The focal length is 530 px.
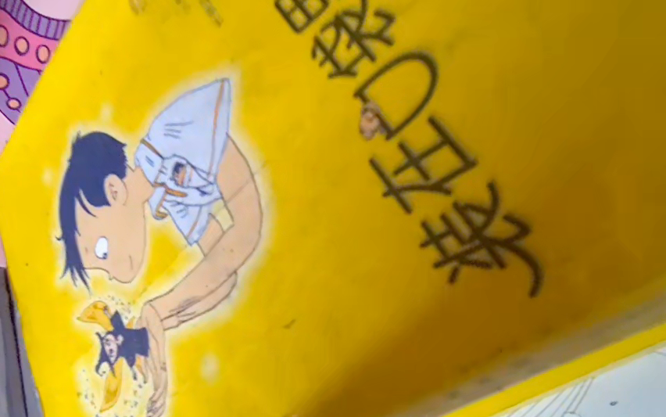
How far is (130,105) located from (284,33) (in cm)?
5.8

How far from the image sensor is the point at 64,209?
17.0 cm

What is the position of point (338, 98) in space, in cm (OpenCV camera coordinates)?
(0.0, -2.0, 11.3)

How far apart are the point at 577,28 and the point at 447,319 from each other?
46 millimetres

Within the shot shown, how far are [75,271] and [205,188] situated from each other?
66mm

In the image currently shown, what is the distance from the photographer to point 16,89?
389mm

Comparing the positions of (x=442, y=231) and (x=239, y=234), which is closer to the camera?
(x=442, y=231)

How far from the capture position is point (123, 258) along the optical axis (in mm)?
151

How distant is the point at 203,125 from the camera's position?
0.137 metres

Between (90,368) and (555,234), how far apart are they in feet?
0.447

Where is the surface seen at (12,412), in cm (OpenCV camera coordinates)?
(-16.1, 9.5, 23.0)

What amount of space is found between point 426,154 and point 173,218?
71 mm

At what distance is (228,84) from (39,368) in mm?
120

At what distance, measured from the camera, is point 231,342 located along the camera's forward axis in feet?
0.400

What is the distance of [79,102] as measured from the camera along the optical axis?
0.558ft

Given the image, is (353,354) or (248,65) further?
(248,65)

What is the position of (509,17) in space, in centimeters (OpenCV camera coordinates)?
(2.7, -2.8, 10.1)

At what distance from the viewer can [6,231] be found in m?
0.188

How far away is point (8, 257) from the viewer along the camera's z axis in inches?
7.32

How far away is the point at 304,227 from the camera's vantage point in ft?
0.373
